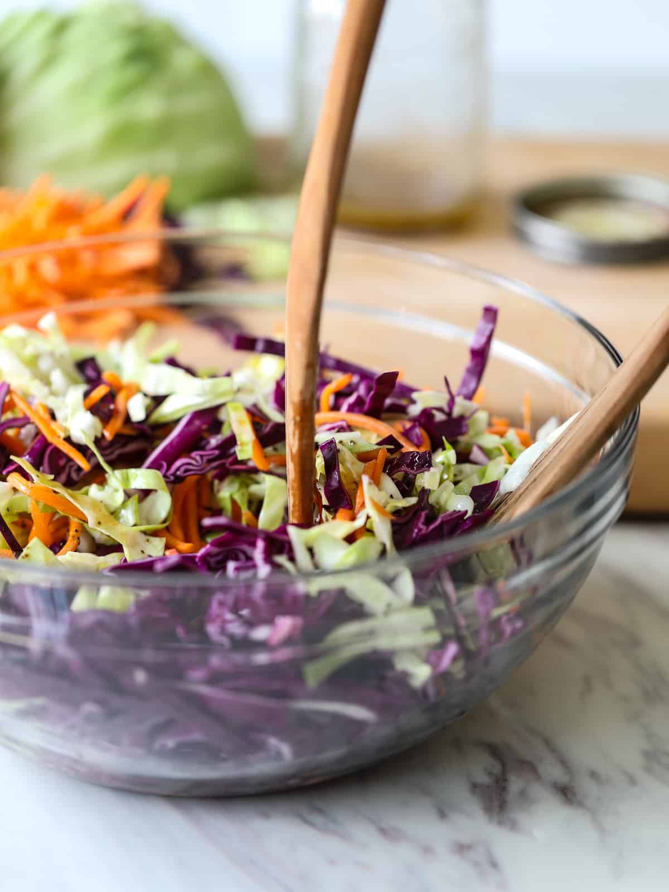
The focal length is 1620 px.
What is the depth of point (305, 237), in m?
0.482
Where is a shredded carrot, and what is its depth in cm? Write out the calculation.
Position in the image: (365, 426)
Opposite edges: (316, 412), (415, 446)
Size in the image = sqrt((415 - 316)^2 + (446 - 412)^2) = 105 px
True size: about 3.7 cm
Depth = focal length * true size / size in the image = 1620 * 3.7 / 105 = 57.1 cm
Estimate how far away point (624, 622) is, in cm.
63.2
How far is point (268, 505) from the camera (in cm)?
55.8
